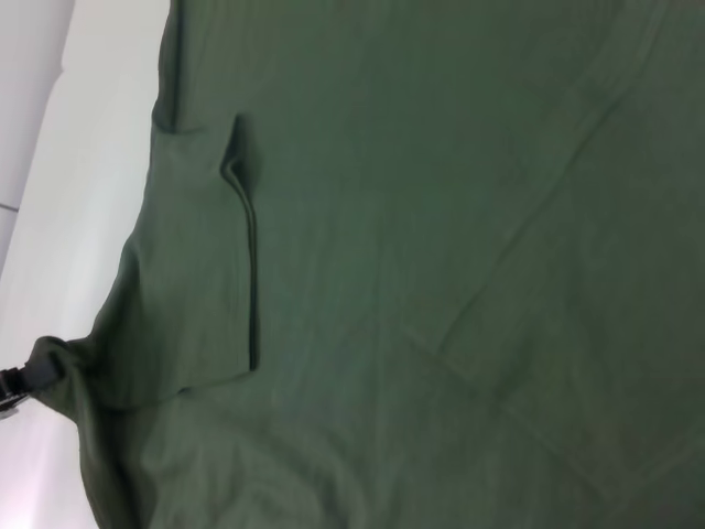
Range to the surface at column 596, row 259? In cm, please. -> I'd estimate 24.2 centimeters.
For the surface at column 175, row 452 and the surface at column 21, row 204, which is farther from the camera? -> Probably the surface at column 21, row 204.
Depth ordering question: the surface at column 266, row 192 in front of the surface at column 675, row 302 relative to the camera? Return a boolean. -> False
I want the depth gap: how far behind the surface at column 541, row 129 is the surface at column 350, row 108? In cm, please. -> 9.2 centimeters behind.
